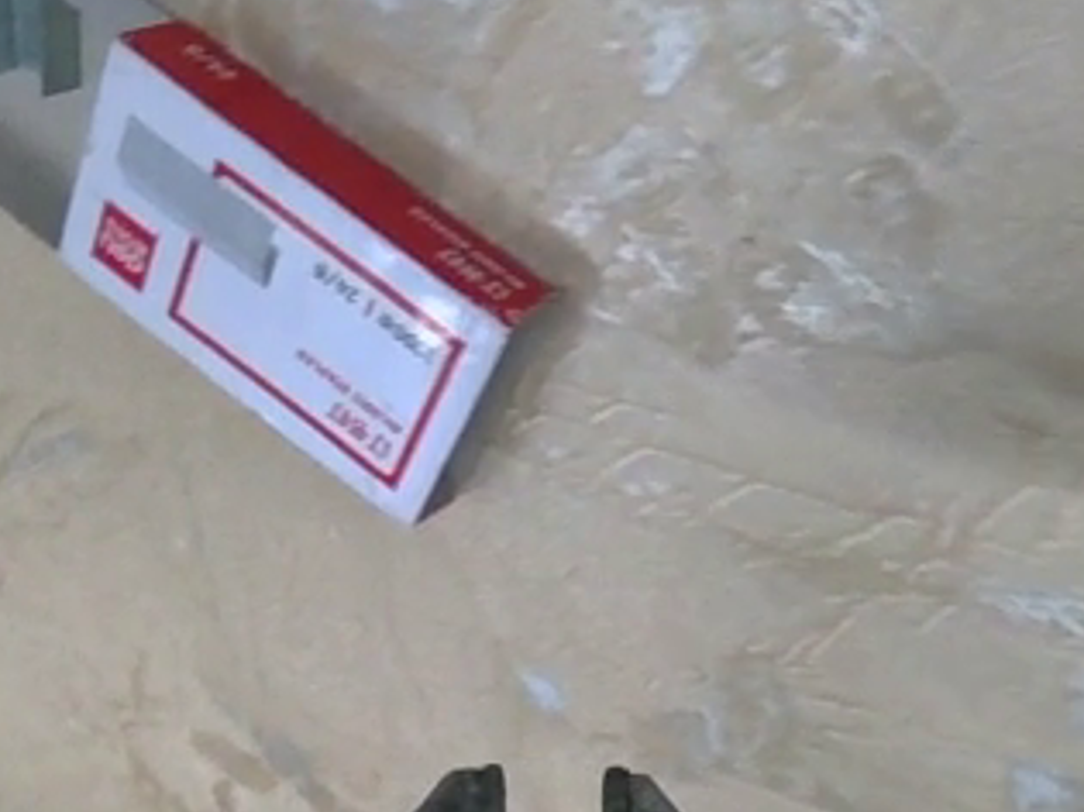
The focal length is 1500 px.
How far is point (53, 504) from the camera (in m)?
0.27
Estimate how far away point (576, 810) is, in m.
0.24
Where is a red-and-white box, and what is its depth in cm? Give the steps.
Pixel: (252, 235)
Edges: (94, 124), (478, 404)
Apparent size = √((478 - 94)² + (404 - 124)²) = 475 px
Real size ≈ 6.7 cm
Distance from the camera = focal length × real size / apparent size = 1500 × 6.7 / 475 = 21.2 cm
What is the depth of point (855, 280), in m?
0.18
